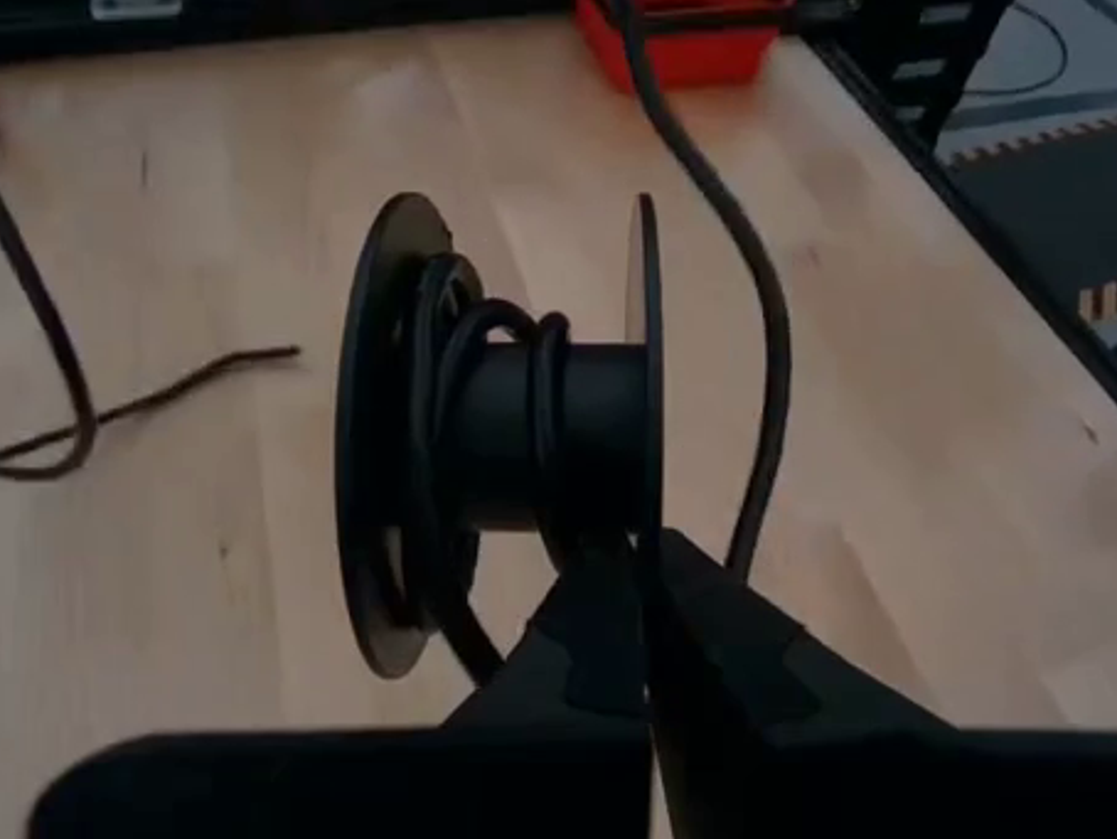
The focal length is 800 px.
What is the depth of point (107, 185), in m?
0.407
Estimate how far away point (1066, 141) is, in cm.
183.8
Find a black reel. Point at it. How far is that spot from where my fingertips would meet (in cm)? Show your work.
Where the fingertips would meet: at (645, 564), depth ≈ 11.0 cm
Black reel: at (498, 431), depth ≈ 10.9 cm
Ahead = object depth - fingertip depth = 10.9 - 11.0 = -0.1 cm
Right of the fingertips ≈ -2.0 cm
Down from the fingertips ≈ -1.8 cm
Distance = sqrt(ahead^2 + right^2 + down^2) = sqrt((-0.1)^2 + (-2.0)^2 + (-1.8)^2) = 2.7 cm
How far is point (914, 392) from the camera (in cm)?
36.2
